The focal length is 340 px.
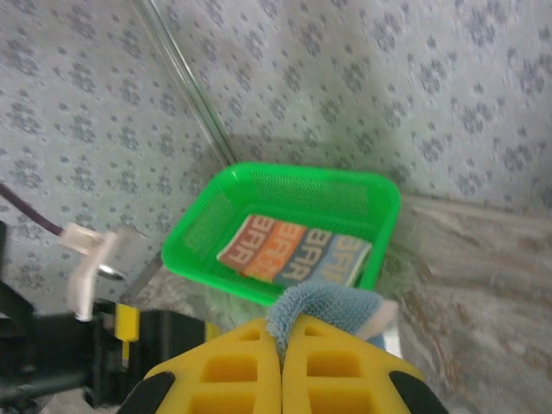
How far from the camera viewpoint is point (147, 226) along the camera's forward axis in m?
0.731

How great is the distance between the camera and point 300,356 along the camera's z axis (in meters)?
0.070

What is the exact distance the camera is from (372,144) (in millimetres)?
605

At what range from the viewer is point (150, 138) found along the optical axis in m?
0.692

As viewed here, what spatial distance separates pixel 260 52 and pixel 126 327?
50.2 cm

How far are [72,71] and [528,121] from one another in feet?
2.253

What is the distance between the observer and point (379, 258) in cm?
44.8

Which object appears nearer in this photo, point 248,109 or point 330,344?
point 330,344

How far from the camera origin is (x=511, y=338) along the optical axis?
42.1 centimetres

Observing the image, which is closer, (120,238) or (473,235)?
(120,238)

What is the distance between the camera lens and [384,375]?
0.203ft

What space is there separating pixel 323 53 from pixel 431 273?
14.87 inches

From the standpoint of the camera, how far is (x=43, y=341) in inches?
8.94

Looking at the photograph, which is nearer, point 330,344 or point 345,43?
point 330,344

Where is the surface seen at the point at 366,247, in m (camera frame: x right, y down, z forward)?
(0.141, 0.063, 0.533)

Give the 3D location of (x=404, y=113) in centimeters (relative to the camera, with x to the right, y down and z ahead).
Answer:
(19.9, -14.7, 52.5)

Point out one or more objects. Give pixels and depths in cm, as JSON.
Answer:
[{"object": "light blue towel", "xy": [324, 305], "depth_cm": 9.9}]
